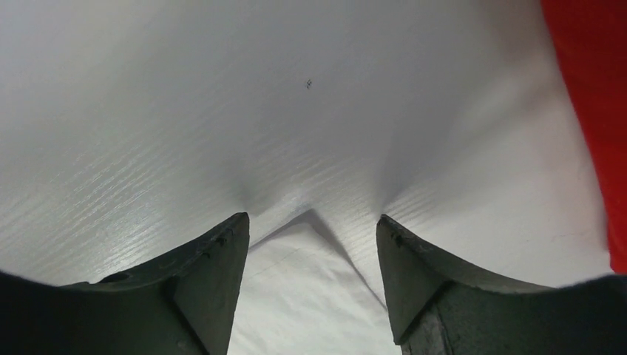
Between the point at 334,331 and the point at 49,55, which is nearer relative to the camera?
the point at 49,55

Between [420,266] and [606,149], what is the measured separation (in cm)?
8.7

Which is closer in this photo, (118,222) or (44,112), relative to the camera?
(44,112)

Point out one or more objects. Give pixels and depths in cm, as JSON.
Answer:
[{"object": "large white t-shirt", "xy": [296, 296], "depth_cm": 18.2}]

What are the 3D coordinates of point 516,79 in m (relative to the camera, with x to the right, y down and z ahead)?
(0.076, -0.038, 0.119)

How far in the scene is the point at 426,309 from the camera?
81 mm

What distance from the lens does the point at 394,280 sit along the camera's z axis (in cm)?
11.4

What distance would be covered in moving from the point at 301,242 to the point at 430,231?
65 millimetres

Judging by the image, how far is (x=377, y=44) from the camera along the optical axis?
0.117 meters

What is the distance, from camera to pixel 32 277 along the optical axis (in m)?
0.192

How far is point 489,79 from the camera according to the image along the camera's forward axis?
0.393 feet

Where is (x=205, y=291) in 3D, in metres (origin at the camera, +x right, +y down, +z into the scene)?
(-0.032, 0.032, 0.092)

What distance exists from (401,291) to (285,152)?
7.3cm

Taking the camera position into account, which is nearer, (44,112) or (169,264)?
(169,264)

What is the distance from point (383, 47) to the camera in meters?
0.117

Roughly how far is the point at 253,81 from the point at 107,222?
0.370 ft

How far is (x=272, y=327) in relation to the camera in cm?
19.7

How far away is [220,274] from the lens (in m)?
0.106
